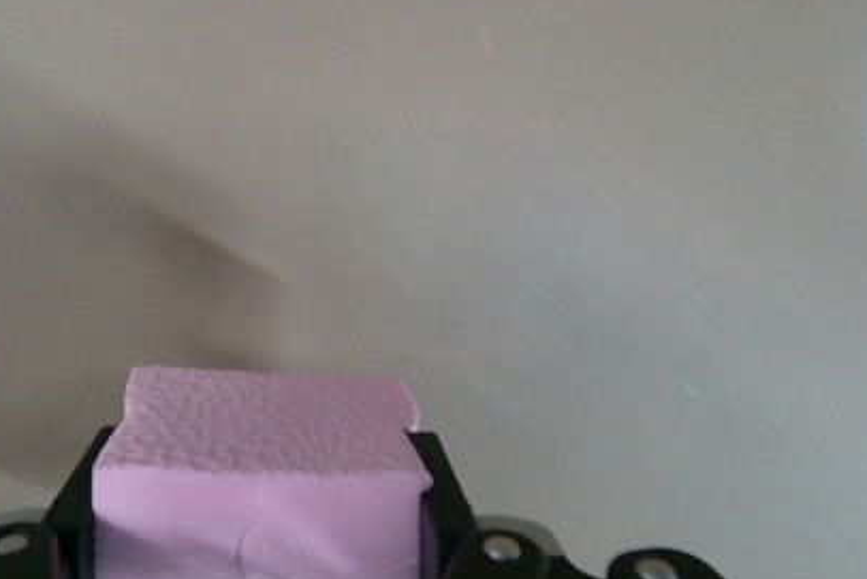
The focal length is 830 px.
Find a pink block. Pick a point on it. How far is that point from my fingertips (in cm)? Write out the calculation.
Where the fingertips would meet: at (268, 501), depth: about 16.4 cm
Pink block: at (255, 494), depth: about 12.6 cm
Ahead = object depth - fingertip depth = 12.6 - 16.4 = -3.8 cm
Right of the fingertips: about 0.0 cm
Down from the fingertips: about -1.6 cm
Distance = sqrt(ahead^2 + right^2 + down^2) = sqrt((-3.8)^2 + 0.0^2 + (-1.6)^2) = 4.1 cm
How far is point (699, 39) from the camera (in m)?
0.24
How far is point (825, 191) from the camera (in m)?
0.26
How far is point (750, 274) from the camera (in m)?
0.26
